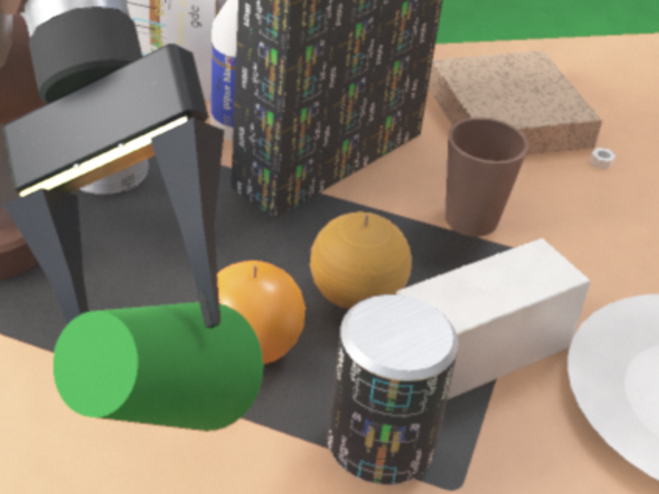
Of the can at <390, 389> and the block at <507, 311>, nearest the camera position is the can.
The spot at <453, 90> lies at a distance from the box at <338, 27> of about 228 mm.
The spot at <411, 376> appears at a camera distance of 666 mm.
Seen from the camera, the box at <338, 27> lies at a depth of 863 mm.
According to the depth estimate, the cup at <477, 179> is 896 mm from the camera.
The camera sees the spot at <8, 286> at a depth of 846 mm.
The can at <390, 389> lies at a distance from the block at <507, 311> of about 139 mm.
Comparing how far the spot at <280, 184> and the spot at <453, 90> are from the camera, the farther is the spot at <453, 90>.
